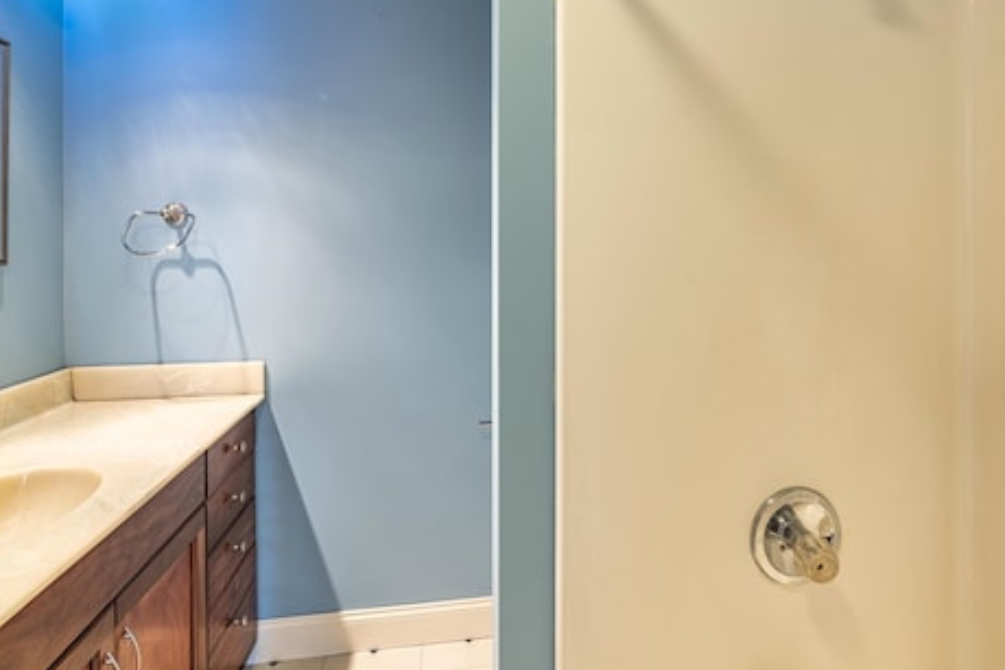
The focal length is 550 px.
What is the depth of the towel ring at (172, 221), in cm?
176.6
